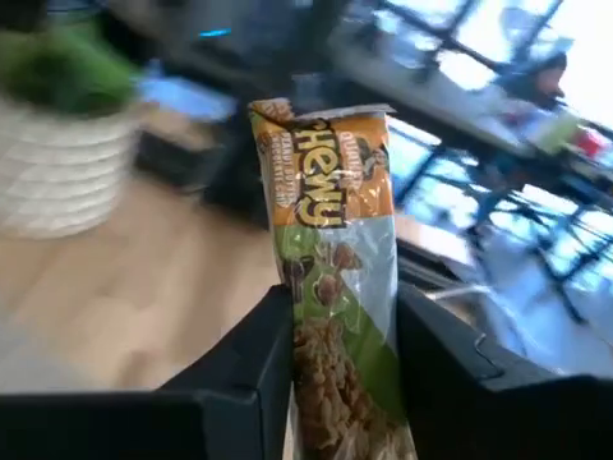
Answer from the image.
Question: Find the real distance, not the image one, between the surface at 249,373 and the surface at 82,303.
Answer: ~0.325 metres

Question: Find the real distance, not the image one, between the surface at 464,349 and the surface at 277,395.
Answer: ~0.035 metres

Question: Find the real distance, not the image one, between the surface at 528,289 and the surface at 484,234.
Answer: ~0.495 metres

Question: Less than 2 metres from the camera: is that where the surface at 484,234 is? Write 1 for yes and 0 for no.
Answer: 0

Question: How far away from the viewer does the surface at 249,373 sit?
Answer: ~0.063 metres

